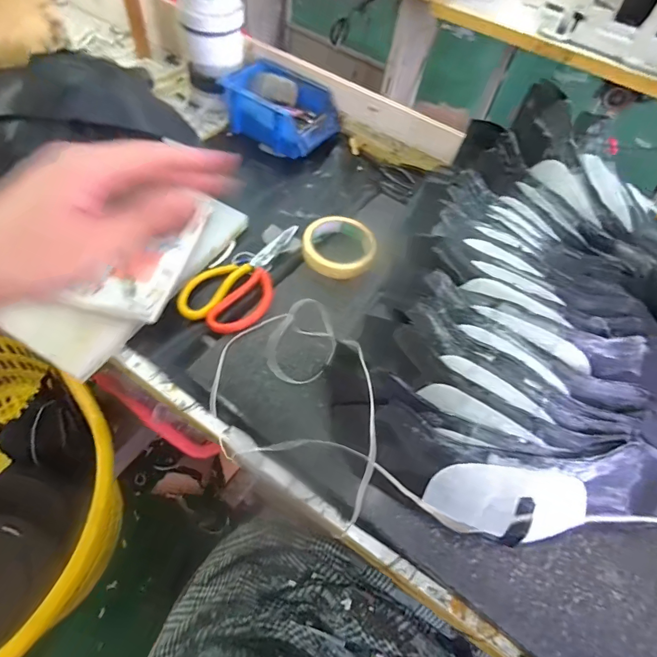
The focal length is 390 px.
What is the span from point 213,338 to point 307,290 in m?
0.131

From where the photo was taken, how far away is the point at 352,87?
2.184ft

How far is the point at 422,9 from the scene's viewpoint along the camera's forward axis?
1.634 meters

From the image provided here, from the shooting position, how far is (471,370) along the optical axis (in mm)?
390

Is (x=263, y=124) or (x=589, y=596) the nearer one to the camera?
(x=589, y=596)

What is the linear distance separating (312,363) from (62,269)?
28.6 cm

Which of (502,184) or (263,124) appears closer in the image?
(502,184)

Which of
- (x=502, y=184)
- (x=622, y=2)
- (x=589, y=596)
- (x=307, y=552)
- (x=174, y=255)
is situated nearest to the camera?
(x=589, y=596)

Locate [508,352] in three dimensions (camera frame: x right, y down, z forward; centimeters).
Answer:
(18.5, 2.5, 41.1)

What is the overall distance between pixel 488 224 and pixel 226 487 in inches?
36.05

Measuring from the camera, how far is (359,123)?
0.691 m

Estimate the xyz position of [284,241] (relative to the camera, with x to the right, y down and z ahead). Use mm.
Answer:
(-63, -124, 553)

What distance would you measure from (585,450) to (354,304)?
0.275m

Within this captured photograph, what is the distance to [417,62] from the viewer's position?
6.083ft

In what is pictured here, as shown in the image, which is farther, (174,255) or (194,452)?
(194,452)

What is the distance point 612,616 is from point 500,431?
0.175 meters

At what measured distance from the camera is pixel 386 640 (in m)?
0.385

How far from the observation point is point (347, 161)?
686 millimetres

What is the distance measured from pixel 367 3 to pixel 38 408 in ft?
6.615

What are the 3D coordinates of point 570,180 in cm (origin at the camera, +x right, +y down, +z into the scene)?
(32.0, -19.7, 52.3)

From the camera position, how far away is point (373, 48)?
1.904 m

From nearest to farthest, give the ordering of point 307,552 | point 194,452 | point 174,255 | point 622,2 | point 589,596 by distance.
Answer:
point 589,596, point 307,552, point 174,255, point 194,452, point 622,2

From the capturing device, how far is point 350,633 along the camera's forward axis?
387 mm
